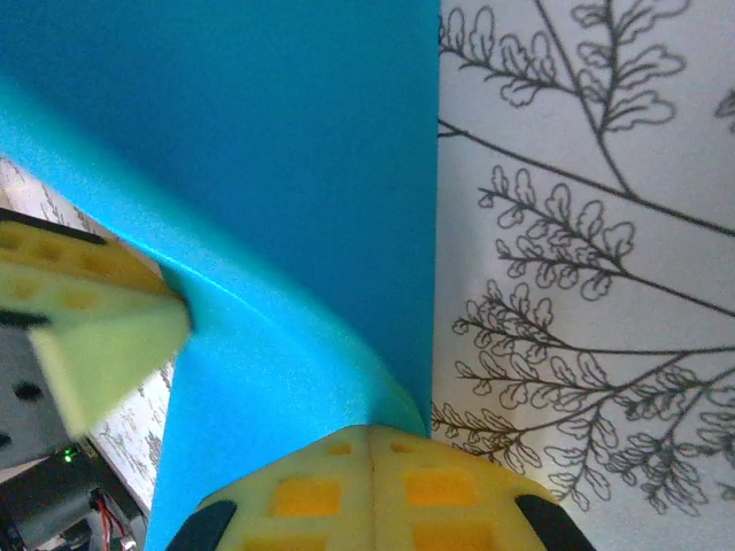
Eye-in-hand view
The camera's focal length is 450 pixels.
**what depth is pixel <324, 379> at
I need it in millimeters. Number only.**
94

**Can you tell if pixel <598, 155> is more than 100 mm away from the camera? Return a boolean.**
False

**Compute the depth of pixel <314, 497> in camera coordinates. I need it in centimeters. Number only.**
6.8

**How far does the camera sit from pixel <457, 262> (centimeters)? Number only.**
6.3

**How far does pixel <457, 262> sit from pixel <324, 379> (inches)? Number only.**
1.7

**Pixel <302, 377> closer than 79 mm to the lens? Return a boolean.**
False

